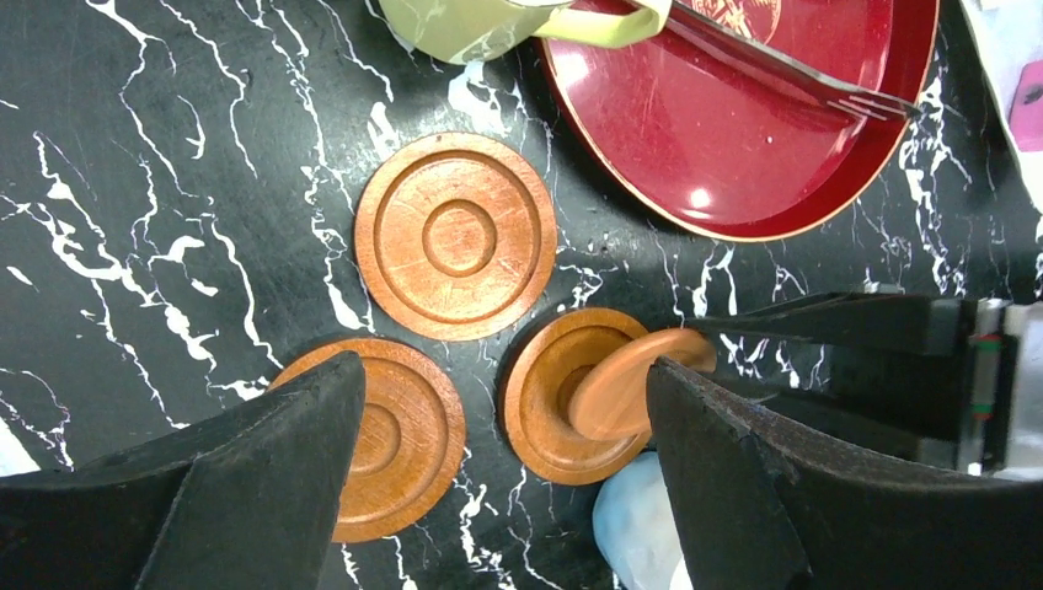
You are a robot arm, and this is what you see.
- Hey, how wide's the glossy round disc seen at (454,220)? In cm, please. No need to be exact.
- ~11 centimeters
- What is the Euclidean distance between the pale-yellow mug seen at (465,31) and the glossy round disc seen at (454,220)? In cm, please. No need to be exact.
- ~10 centimeters
